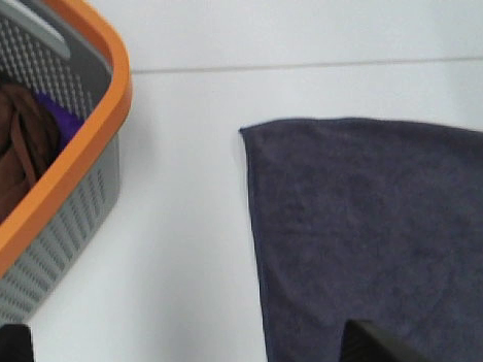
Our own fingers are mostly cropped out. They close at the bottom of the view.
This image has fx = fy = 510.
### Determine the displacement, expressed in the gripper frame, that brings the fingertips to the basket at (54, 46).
The end effector reaches the basket with its fingertips after moving 9.0 centimetres left, 6.1 centimetres up and 28.9 centimetres forward.

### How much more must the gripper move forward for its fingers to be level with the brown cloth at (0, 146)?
Along the tool axis, the brown cloth sits beyond the tool tip by 29.2 centimetres.

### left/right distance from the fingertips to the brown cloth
The TCP must translate sideways to align with the brown cloth, by 13.9 centimetres left.

